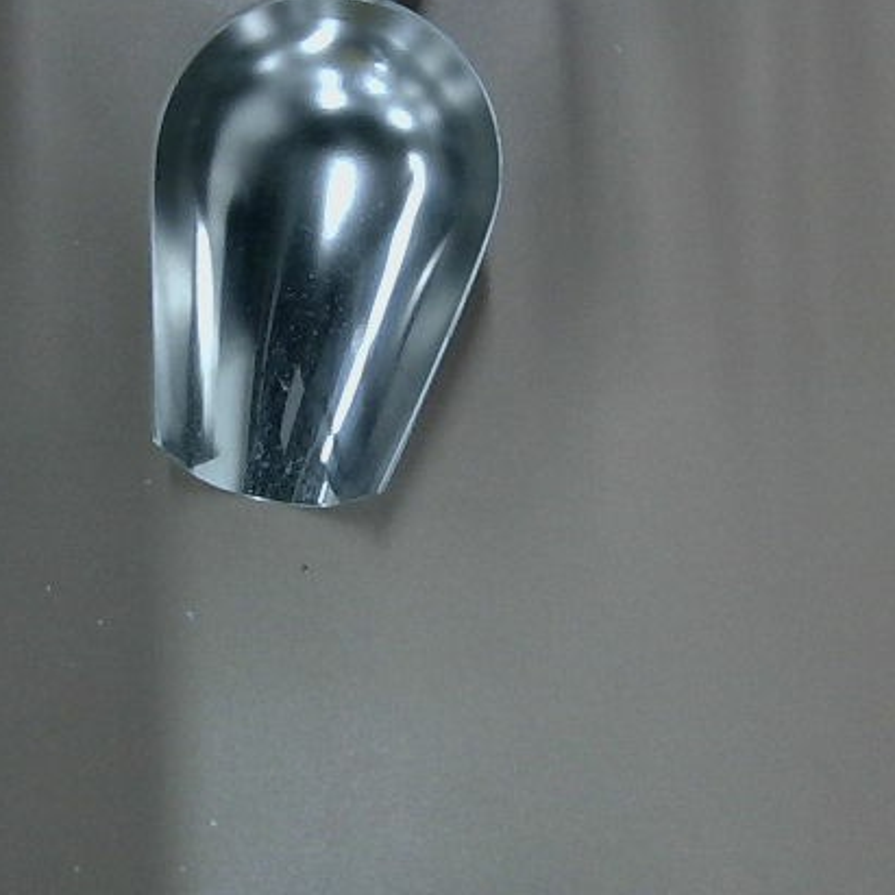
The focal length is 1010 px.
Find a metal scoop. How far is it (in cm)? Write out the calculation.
Location: (325, 251)
Edge pixels: (155, 178), (499, 178)
Span in the image = 499 - 155 = 344 px
Physical span ≈ 9.6 cm
Distance = focal length × physical span / span in the image = 1010 × 9.6 / 344 = 28.2 cm
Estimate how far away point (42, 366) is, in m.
0.312
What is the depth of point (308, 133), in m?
0.285
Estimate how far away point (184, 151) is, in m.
0.280
